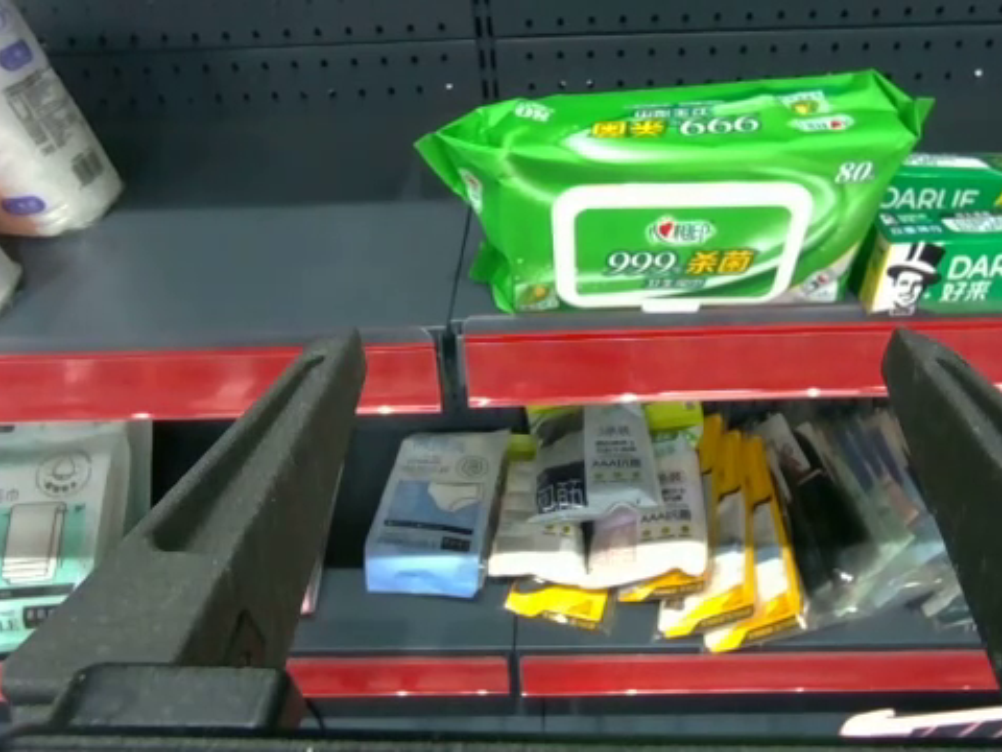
Prompt: In a horizontally mirrored copy of this shot, the red edge strip sits on which side of the green wipes pack, right or left?
A. right
B. left
Response: B

Prompt: With only rightward moves allowed in the camera's view, which of the green wipes pack or the red edge strip should be moved to close the gap between them?
A. the red edge strip
B. the green wipes pack
Response: B

Prompt: Turn the image a quarter turn counterclockwise. Which of the green wipes pack or the red edge strip would then be further right?
A. the green wipes pack
B. the red edge strip
Response: B

